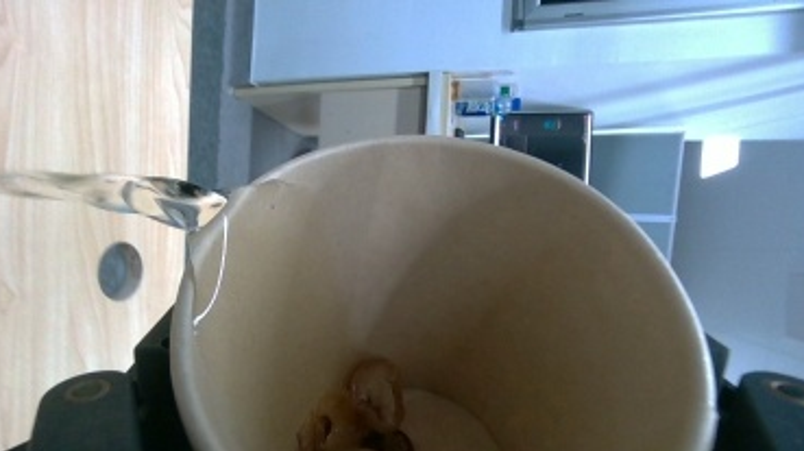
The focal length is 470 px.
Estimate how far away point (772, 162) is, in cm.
207.9
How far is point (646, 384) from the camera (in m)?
0.08
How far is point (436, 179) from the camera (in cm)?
10.2
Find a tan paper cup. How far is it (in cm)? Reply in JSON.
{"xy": [449, 327], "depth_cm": 13.5}
